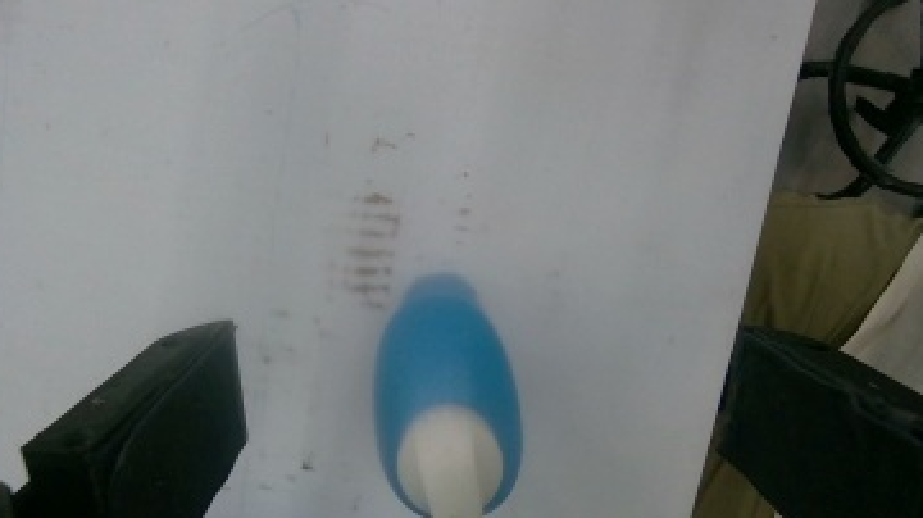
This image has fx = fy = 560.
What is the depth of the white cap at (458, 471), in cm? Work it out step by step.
True size: about 3.4 cm
Edge pixels: (411, 424), (489, 502)
Apparent size = sqrt((489 - 411)^2 + (502 - 424)^2) = 110 px
Distance from the camera = focal length * true size / apparent size = 560 * 3.4 / 110 = 17.3 cm
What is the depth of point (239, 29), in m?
0.336
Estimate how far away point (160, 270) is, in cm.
35.6
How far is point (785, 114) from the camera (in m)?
0.332
